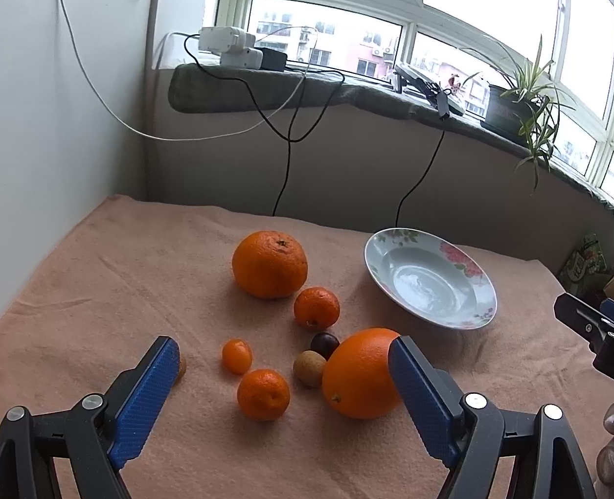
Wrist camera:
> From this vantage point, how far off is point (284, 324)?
270 mm
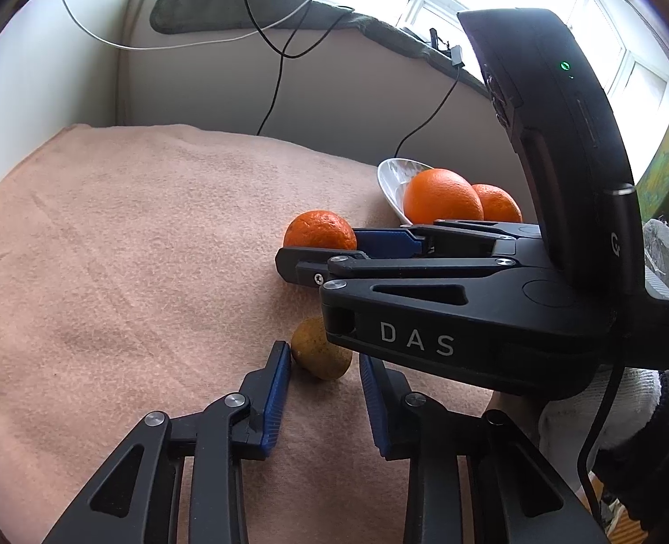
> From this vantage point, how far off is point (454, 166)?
483 mm
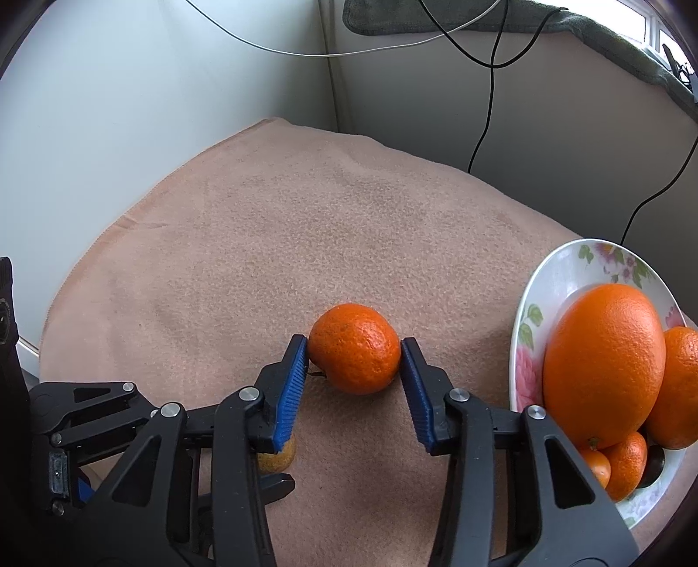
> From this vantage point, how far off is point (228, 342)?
141 mm
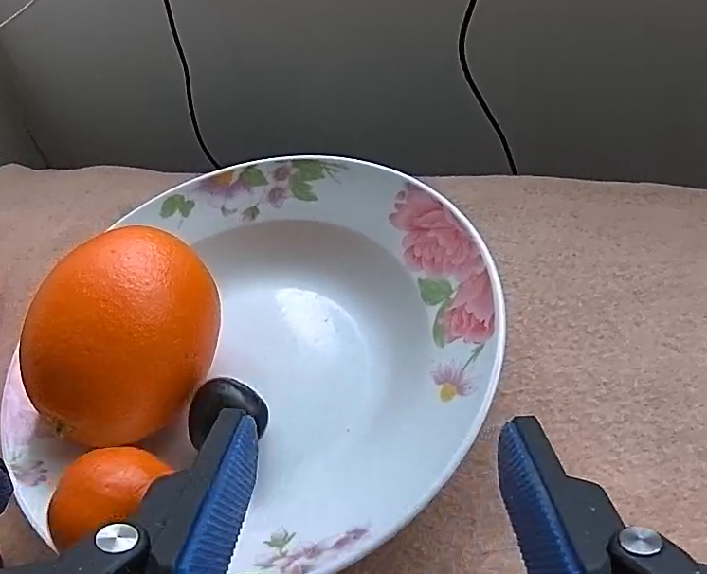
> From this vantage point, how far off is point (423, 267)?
198 mm
